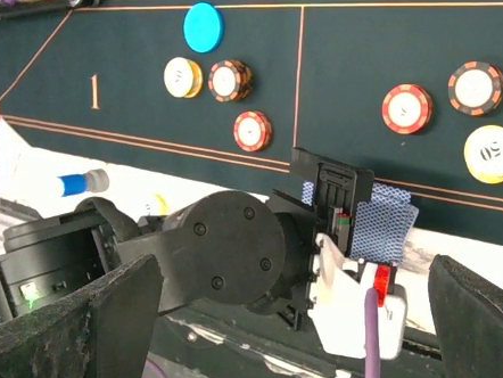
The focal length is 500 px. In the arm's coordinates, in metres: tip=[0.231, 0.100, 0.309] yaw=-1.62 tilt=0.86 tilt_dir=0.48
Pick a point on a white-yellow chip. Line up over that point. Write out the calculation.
White-yellow chip: at (493, 151)
Where the gripper would land: (489, 175)
Error right in the image ≈ 0.003 m
Error up in the image ≈ 0.018 m
Image right, in the arm's axes = (cos(yaw), sin(yaw)) = (cos(-1.62), sin(-1.62)) = (-0.049, -0.999)
Image up, in the arm's axes = (-sin(yaw), cos(yaw)) = (0.999, -0.049)
Move = error right · image right + error up · image up = 0.003 · (-0.049, -0.999) + 0.018 · (0.999, -0.049) = (0.018, -0.004) m
Goal = tip + move = (0.231, 0.100) + (0.018, -0.004) = (0.249, 0.096) m
Distance to move = √(0.018² + (-0.004)²) = 0.018 m
Already lined up (within 0.02 m)? 0.018 < 0.02, so yes
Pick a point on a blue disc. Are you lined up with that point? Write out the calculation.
Blue disc: at (201, 21)
Where the gripper would land: (489, 175)
Error right in the image ≈ -0.296 m
Error up in the image ≈ 0.150 m
Image right, in the arm's axes = (cos(yaw), sin(yaw)) = (cos(-1.62), sin(-1.62)) = (-0.049, -0.999)
Image up, in the arm's axes = (-sin(yaw), cos(yaw)) = (0.999, -0.049)
Move = error right · image right + error up · image up = -0.296 · (-0.049, -0.999) + 0.150 · (0.999, -0.049) = (0.164, 0.288) m
Goal = tip + move = (0.231, 0.100) + (0.164, 0.288) = (0.395, 0.388) m
Distance to move = √(0.164² + 0.288²) = 0.331 m
Lined up (within 0.02 m)? 0.331 ≥ 0.02, so no
